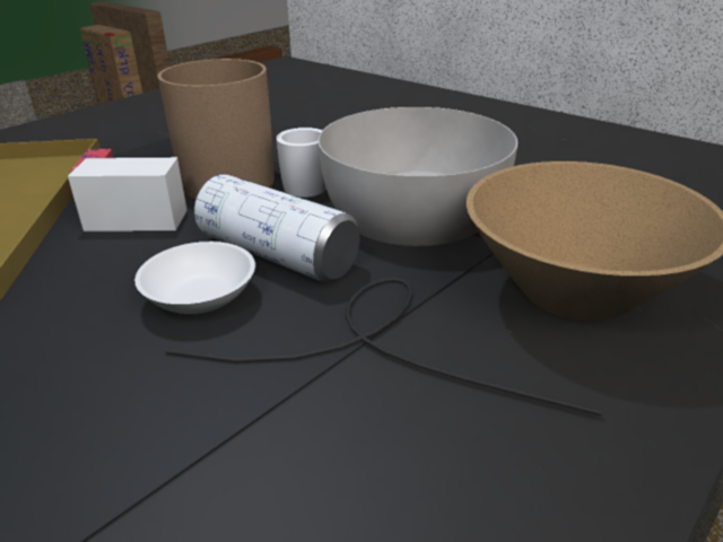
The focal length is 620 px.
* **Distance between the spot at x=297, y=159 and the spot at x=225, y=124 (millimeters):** 71
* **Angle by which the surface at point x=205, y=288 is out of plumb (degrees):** 90
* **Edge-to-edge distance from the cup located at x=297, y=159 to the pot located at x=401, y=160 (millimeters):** 7
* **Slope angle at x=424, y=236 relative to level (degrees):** 67
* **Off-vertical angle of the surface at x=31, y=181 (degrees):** 90
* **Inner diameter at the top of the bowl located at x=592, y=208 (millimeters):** 159
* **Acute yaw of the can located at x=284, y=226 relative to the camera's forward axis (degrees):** 53
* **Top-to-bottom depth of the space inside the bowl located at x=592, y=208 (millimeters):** 63
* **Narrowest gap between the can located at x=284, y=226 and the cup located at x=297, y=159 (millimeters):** 62
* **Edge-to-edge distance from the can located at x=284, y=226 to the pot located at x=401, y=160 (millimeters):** 26
